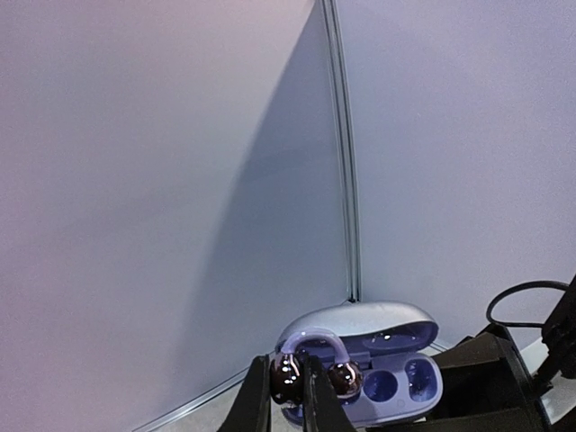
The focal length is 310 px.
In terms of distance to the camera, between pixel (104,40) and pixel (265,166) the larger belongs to pixel (265,166).
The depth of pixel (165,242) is 21.7 inches.
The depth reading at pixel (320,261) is 32.9 inches.
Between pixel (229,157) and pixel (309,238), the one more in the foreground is pixel (229,157).
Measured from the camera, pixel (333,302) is 35.9 inches away.
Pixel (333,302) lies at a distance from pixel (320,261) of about 6.7 inches.
